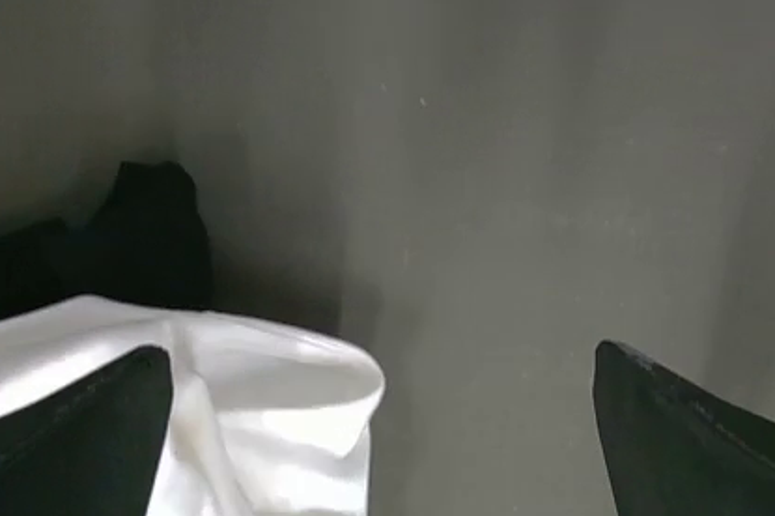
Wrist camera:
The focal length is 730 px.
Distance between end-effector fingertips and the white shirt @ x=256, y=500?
approx 111 mm
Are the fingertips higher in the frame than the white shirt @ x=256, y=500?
yes
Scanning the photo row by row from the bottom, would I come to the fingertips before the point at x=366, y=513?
no
